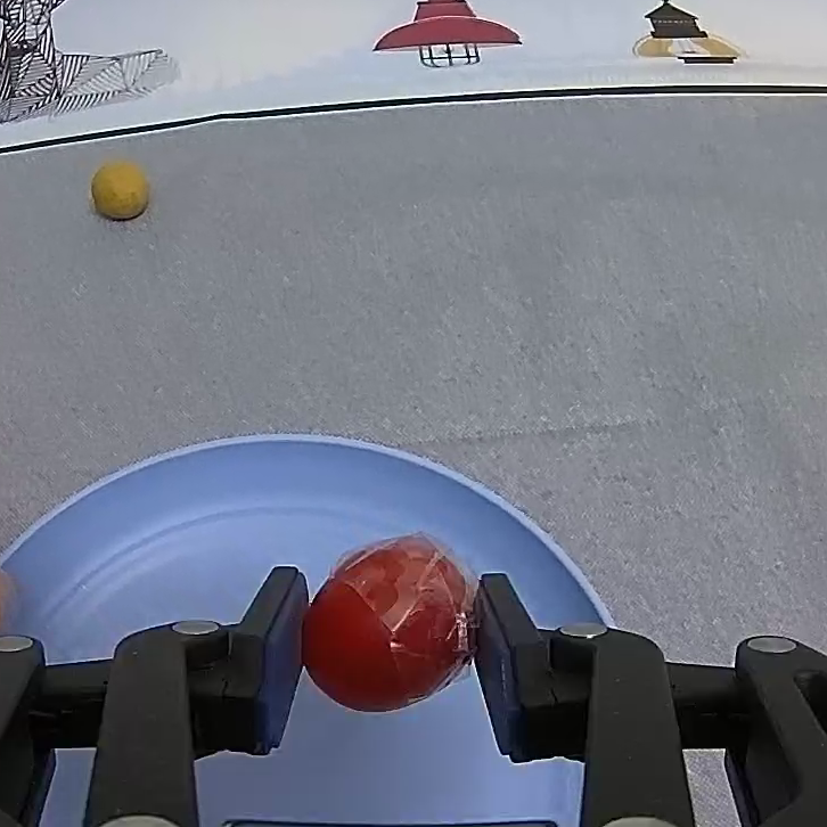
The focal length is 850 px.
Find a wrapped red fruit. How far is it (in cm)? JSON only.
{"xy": [387, 624], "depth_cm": 12.7}
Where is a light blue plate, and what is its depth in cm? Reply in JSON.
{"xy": [518, 529], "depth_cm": 23.7}
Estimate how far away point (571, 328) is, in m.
0.315
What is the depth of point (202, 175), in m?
0.388
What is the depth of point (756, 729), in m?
0.078
